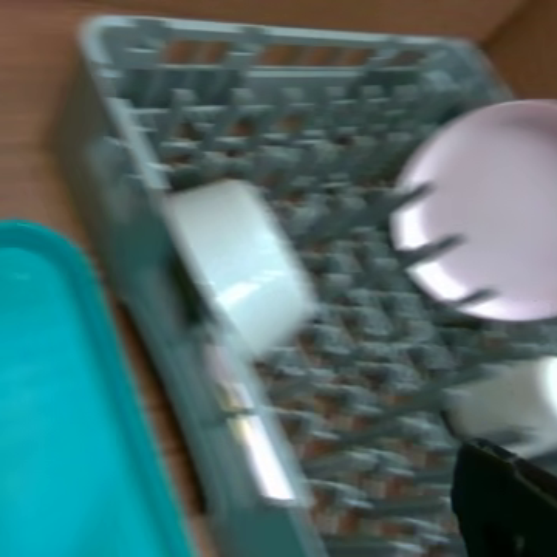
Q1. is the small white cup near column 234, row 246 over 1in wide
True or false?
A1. True

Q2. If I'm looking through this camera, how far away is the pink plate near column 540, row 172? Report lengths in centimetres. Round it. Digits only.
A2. 43

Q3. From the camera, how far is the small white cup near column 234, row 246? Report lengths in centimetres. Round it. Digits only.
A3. 27

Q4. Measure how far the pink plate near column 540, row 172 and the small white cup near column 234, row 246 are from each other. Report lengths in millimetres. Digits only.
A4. 320

